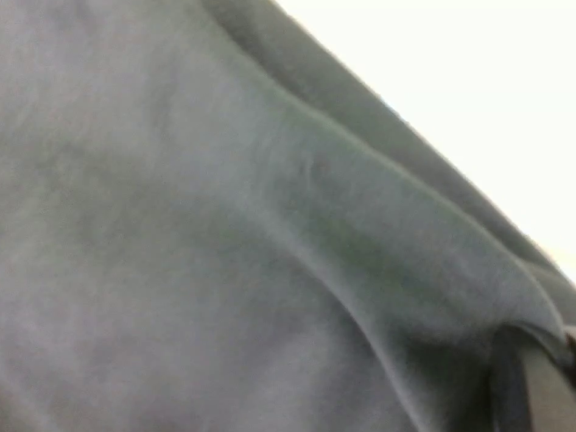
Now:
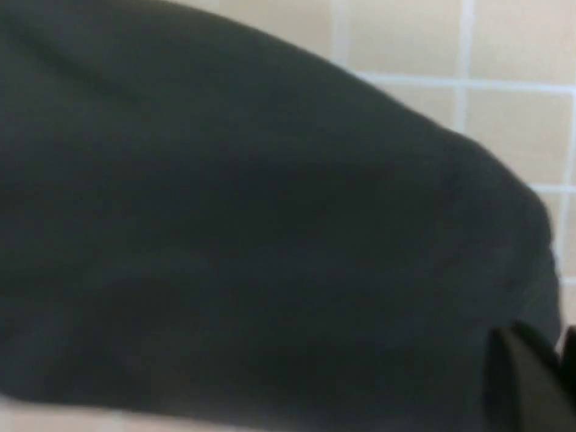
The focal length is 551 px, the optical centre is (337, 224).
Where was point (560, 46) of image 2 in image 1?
out of view
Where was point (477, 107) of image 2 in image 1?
out of view
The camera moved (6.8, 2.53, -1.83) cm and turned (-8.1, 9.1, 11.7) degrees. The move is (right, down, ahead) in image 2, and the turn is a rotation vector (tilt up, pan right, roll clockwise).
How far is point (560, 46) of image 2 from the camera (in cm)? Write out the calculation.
Match in image 1: out of view, so can't triangulate
Depth ~ 21.1 cm
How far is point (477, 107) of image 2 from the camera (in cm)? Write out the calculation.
Match in image 1: out of view, so can't triangulate
Depth ~ 21.2 cm
